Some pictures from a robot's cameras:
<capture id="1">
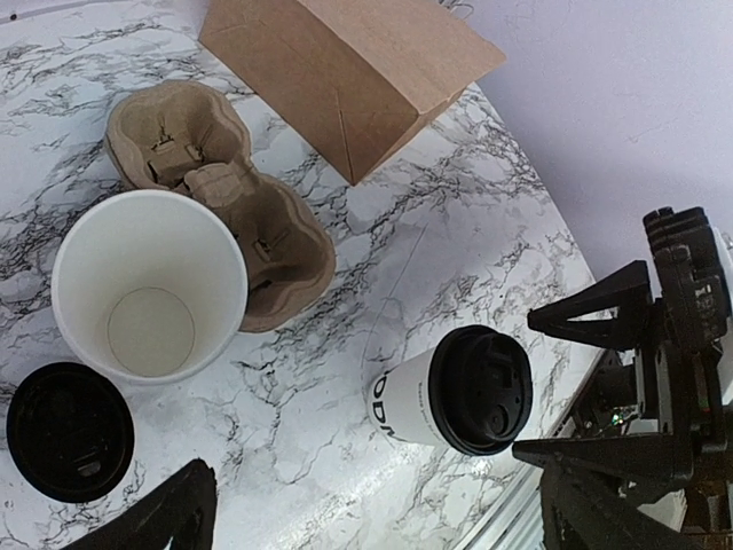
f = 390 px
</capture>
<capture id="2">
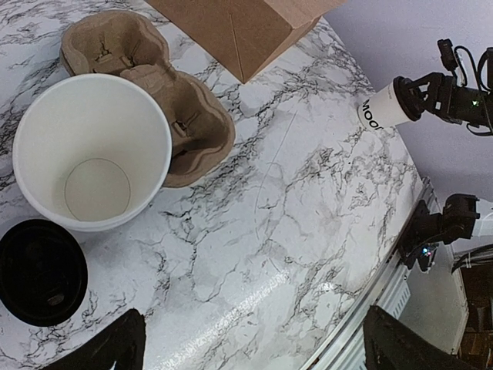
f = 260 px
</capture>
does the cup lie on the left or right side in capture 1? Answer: left
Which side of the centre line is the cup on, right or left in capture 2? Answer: left
